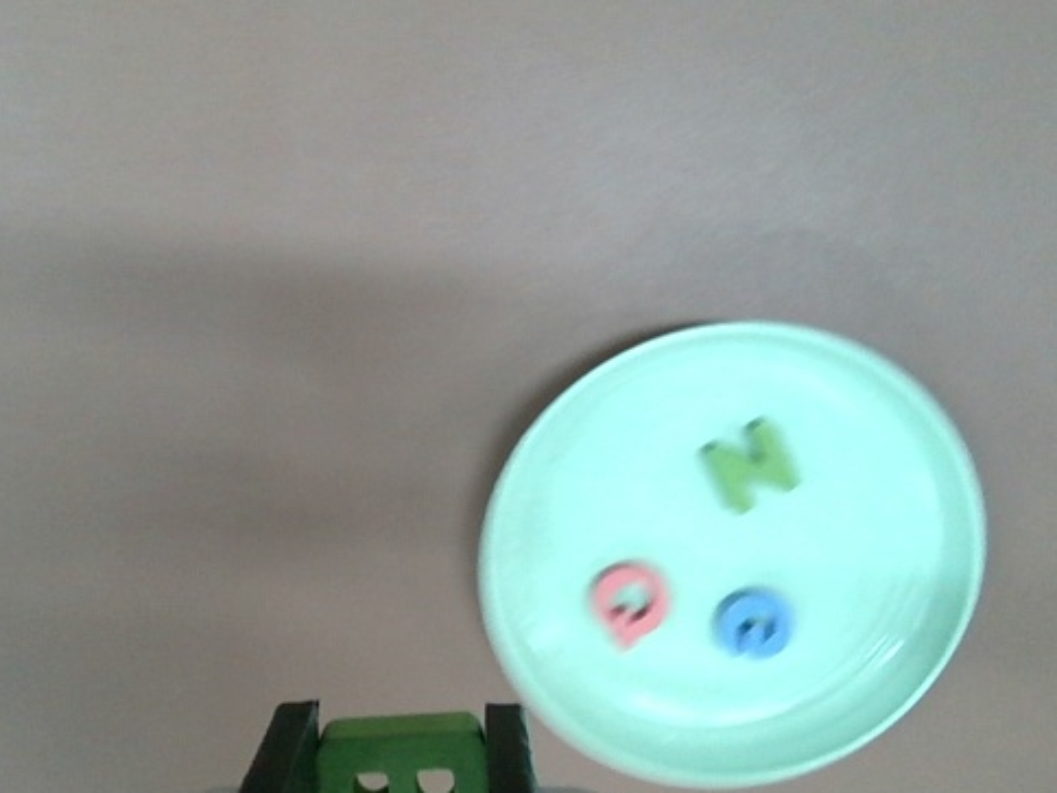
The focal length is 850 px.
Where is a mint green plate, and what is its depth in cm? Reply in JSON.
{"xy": [723, 464], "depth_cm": 34.9}
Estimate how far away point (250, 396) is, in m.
0.361
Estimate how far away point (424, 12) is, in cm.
32.2
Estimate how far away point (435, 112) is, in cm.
33.0
